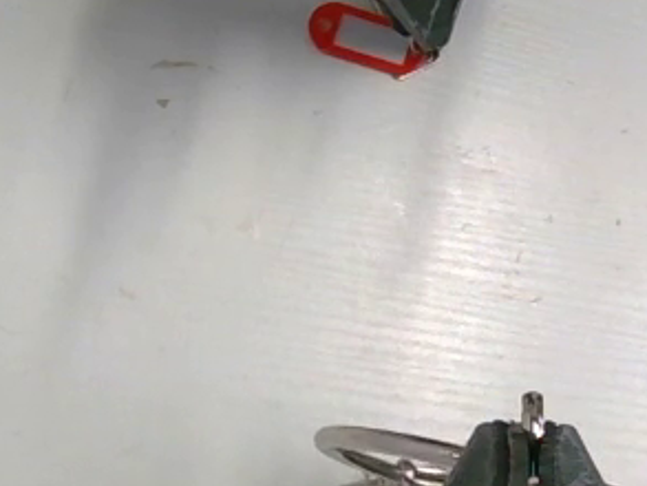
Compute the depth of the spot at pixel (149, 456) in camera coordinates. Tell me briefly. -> The spot at pixel (149, 456) sits about 38.2 centimeters away.
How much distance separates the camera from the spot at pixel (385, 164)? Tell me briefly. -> Somewhere near 40.2 centimeters.
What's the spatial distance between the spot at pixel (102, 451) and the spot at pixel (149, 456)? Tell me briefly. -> They're about 1.7 centimeters apart.
